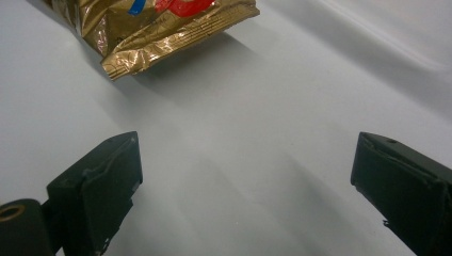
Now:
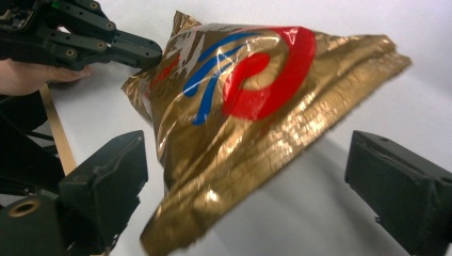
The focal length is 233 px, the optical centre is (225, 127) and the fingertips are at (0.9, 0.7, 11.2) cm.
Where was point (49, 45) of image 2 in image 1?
out of view
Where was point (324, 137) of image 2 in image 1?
[220, 31]
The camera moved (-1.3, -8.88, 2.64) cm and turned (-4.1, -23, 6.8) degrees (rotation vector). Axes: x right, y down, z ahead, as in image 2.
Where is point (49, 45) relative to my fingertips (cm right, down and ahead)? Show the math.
Same point in image 1: out of view, so can't triangulate
Depth ≈ 17.3 cm
Right of the camera ≈ -13.2 cm
Down from the camera ≈ -6.2 cm
Offset = (right, down, depth) − fingertips = (-13.2, -6.2, 17.3) − (0.9, 0.7, 11.2) = (-14.1, -6.9, 6.1) cm
Between the fingers? no
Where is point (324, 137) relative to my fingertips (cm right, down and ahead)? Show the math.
Same point in image 1: (220, 31)
Lens distortion: small
Corrected for the turn = (220, 31) rotated by (4.1, 23, -6.8) degrees = (305, -1)
Shift in y = -1 − 137 = -138 px
Pixels from centre = -1 − 127 = -128 px
Depth = (focal length × move down − pixels from centre × move ahead) / shift = (233 × (-8.88) − (-128) × 2.64) / (-138) = (-2069.04 − (-337.92)) / (-138) = -1731.12 / (-138) = 12.5 cm
Right of the camera = (x − centre x) × depth / focal length = (324 − 225) × 12.5 / 233 = 5.3 cm
Down from the camera = (y − centre y) × depth / focal length = (137 − 127) × 12.5 / 233 = 0.5 cm
Offset = (right, down, depth) − fingertips = (5.3, 0.5, 12.5) − (0.9, 0.7, 11.2) = (4.4, -0.2, 1.3) cm
Between the fingers? maybe
